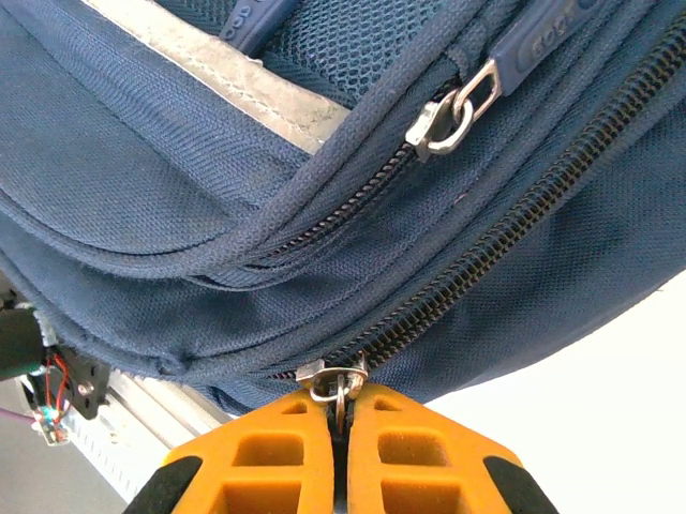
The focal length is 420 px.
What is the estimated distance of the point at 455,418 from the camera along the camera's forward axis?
0.706ft

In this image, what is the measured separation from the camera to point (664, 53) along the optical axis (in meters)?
0.08

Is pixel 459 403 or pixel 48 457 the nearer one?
pixel 459 403

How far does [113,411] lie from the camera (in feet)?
1.22

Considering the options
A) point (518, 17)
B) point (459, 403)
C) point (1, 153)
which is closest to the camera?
point (518, 17)

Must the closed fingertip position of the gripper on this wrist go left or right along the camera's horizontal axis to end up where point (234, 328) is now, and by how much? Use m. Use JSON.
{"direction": "left", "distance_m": 0.024}

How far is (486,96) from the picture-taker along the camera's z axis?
73 millimetres

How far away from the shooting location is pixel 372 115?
0.225 feet

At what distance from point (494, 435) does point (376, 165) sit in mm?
182

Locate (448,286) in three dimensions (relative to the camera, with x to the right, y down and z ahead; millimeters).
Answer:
(22, 6, 88)

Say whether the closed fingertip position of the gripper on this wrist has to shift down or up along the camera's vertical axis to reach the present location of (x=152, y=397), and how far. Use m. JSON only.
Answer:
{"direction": "down", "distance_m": 0.081}

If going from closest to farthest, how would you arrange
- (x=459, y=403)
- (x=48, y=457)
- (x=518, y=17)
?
(x=518, y=17) → (x=459, y=403) → (x=48, y=457)

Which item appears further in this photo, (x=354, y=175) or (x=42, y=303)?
(x=42, y=303)

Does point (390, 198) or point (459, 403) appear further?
point (459, 403)

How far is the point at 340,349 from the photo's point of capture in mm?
88

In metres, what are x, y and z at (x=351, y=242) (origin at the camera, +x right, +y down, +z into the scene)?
(0.001, -0.003, 0.082)

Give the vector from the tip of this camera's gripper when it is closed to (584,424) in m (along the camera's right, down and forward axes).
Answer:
(0.106, 0.040, 0.091)

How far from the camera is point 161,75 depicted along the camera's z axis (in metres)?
0.08

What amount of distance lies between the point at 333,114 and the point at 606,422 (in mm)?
183

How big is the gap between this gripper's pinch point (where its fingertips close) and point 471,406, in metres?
0.14

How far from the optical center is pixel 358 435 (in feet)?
0.23

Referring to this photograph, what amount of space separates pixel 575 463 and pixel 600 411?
2.8cm

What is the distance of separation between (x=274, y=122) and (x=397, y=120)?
2.3 centimetres

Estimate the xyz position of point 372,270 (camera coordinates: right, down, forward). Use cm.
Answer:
(0.5, 0.3, 8.3)

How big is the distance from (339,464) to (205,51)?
85 millimetres

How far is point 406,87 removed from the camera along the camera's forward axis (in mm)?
69
